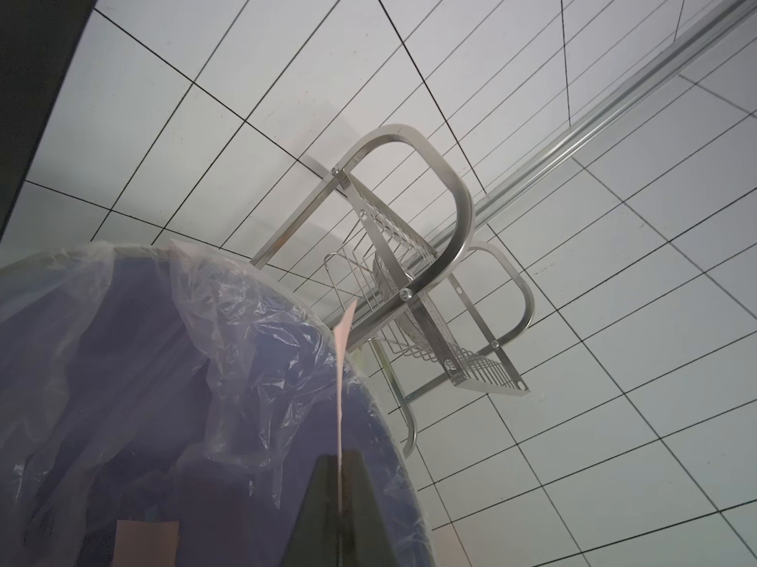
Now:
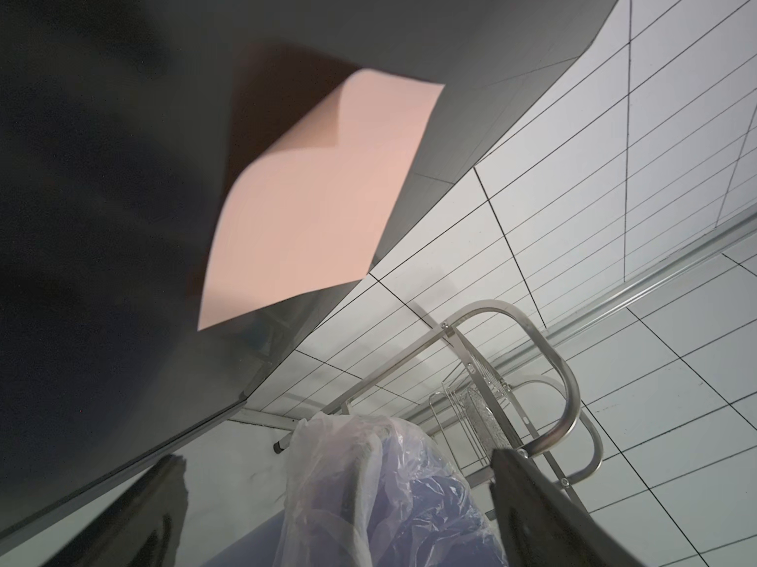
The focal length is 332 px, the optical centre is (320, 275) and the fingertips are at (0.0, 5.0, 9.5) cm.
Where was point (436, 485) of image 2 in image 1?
[287, 335]
